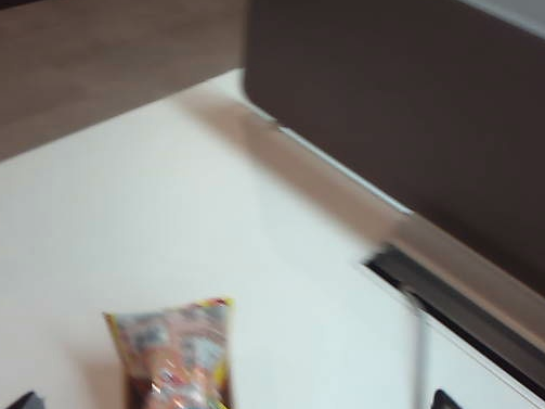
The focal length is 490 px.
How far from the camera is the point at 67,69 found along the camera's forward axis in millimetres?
2417

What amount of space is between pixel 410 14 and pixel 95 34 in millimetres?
2458

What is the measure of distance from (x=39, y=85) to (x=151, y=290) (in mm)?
1988

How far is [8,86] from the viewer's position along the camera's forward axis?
89.22 inches

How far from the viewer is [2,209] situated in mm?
725

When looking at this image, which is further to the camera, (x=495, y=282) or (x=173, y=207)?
(x=173, y=207)

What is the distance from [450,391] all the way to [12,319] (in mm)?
543

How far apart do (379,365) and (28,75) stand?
7.526 feet

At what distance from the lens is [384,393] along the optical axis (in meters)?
0.59

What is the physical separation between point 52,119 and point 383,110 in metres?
1.80

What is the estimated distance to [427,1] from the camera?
1.977 feet

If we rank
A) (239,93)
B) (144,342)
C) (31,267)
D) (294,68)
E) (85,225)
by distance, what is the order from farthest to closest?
(239,93) → (294,68) → (85,225) → (31,267) → (144,342)

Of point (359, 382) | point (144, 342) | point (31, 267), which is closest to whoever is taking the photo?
point (144, 342)

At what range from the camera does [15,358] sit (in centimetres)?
57.2

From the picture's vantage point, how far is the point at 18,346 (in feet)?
1.91

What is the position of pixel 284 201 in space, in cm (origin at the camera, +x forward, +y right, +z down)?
(80.8, 2.0, -0.5)

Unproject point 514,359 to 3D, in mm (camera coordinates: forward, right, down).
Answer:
(650, 322, 206)

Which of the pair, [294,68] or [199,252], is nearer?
[199,252]

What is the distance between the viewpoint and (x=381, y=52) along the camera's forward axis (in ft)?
2.24

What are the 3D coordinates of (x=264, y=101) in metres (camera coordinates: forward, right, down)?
(0.918, -0.014, -0.191)

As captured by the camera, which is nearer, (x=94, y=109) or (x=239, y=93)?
(x=239, y=93)

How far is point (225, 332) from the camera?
53.6cm

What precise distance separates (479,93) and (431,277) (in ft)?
0.90
